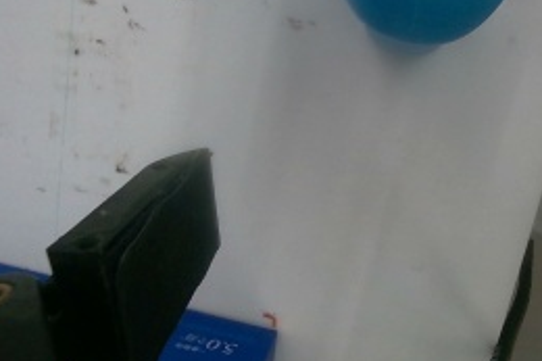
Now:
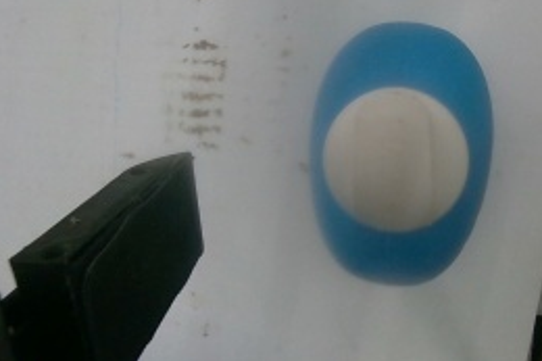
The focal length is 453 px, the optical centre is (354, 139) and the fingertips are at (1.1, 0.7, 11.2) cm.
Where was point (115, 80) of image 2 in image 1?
out of view
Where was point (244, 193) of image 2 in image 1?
[224, 50]
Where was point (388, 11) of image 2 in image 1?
out of view
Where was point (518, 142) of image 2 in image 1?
[538, 7]
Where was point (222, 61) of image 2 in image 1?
out of view
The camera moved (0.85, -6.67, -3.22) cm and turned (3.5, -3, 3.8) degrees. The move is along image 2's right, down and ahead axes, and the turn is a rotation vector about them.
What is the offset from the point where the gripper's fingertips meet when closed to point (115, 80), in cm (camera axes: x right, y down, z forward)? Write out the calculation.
Match in image 1: out of view, so can't triangulate
Depth ≈ 30.6 cm
Right of the camera ≈ -16.3 cm
Down from the camera ≈ -4.0 cm
Offset = (right, down, depth) - fingertips = (-16.3, -4.0, 30.6) - (1.1, 0.7, 11.2) = (-17.4, -4.7, 19.4) cm
Between the fingers? no
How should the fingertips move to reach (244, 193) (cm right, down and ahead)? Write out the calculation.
Match in image 1: (224, 50)
Lens distortion: small
With the camera's turn undone = (224, 50) rotated by (-3.5, 3, -3.8) degrees = (246, 87)
Parallax in y = 87 - 193 = -106 px
Pixels from centre = 87 - 139 = -52 px
Depth = (focal length * move down - pixels from centre * move ahead) / parallax = (453 * (-6.67) - (-52) * (-3.22)) / (-106) = (-3021.51 - 167.44) / (-106) = -3188.95 / (-106) = 30.1 cm
Right of the camera = (x - centre x) * depth / focal length = (244 - 354) * 30.1 / 453 = -7.3 cm
Down from the camera = (y - centre y) * depth / focal length = (193 - 139) * 30.1 / 453 = 3.6 cm
Offset = (right, down, depth) - fingertips = (-7.3, 3.6, 30.1) - (1.1, 0.7, 11.2) = (-8.4, 2.9, 18.9) cm
Between the fingers? no
